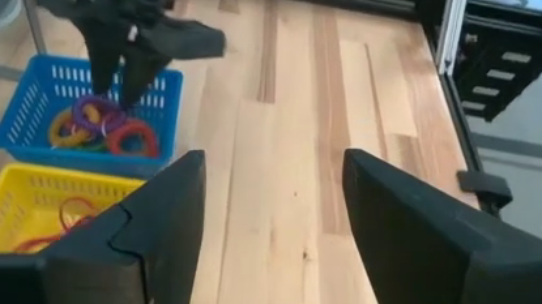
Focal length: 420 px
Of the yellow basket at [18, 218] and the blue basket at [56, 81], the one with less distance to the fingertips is the yellow basket.
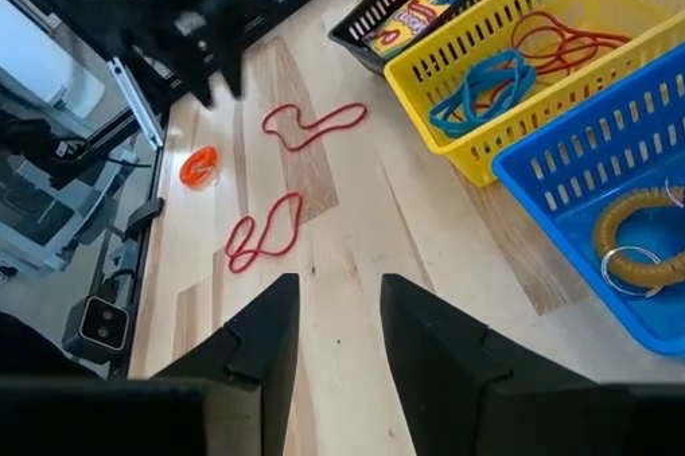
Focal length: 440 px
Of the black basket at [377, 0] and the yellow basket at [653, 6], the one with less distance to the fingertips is the yellow basket.
